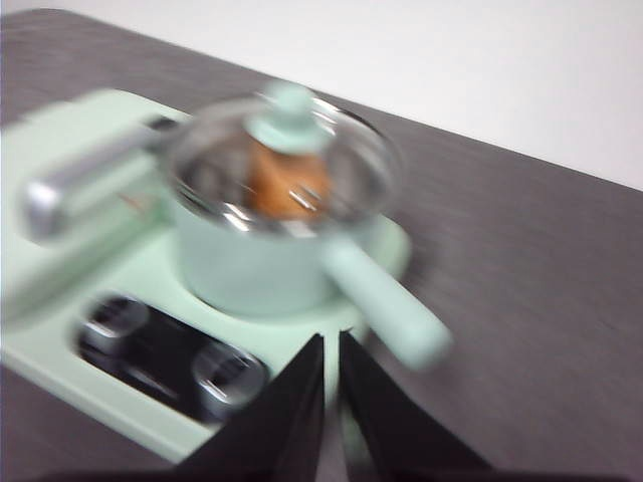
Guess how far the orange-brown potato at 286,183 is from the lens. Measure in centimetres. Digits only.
29.6
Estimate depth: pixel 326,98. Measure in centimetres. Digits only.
70.8
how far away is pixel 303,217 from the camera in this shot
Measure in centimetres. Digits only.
25.5
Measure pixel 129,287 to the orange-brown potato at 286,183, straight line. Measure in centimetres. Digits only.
13.1
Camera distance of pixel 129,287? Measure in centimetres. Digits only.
31.3
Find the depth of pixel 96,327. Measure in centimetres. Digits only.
26.5
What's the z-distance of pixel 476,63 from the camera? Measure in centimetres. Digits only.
60.5
